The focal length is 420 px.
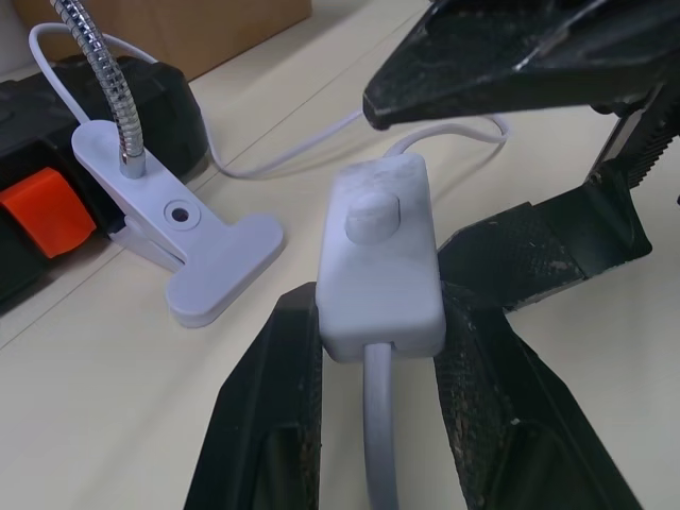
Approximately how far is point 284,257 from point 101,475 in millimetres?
126

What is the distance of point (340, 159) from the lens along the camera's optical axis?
28.7 centimetres

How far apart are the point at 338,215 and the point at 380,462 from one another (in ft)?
0.18

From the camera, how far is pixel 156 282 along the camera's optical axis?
22.9 centimetres

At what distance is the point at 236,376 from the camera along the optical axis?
72 millimetres

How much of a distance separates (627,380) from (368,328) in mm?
141

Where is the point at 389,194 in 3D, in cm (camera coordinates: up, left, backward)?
(1.5, -1.2, -10.1)

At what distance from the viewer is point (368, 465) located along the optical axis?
0.252ft

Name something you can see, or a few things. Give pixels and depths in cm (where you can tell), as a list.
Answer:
- cord [379, 424]
- switch [379, 258]: 8.9 cm

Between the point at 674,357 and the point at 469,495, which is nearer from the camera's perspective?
the point at 469,495

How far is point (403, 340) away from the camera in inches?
3.20

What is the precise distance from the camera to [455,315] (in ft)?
0.27

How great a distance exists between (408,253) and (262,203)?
0.620ft

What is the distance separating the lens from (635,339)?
173 mm

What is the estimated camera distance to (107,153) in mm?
209

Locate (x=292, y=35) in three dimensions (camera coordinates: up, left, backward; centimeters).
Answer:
(25.1, 5.4, -47.1)

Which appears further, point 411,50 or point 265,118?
point 265,118
